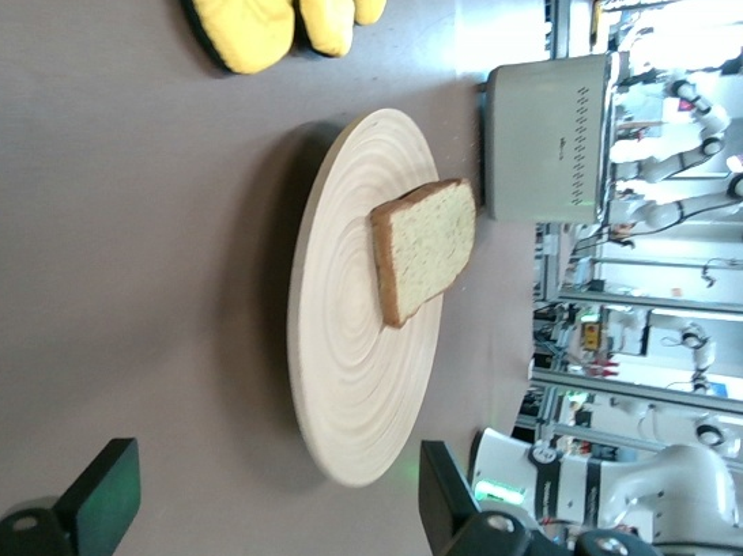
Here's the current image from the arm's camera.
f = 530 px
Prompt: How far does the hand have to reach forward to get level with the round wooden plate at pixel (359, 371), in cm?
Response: 29.3 cm.

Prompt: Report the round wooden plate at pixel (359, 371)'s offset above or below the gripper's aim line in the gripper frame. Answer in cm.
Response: 4.7 cm down.

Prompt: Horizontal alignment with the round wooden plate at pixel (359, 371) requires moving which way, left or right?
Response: Right.

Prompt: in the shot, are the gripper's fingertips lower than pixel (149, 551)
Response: No.

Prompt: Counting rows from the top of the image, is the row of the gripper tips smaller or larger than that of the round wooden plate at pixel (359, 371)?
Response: Larger.

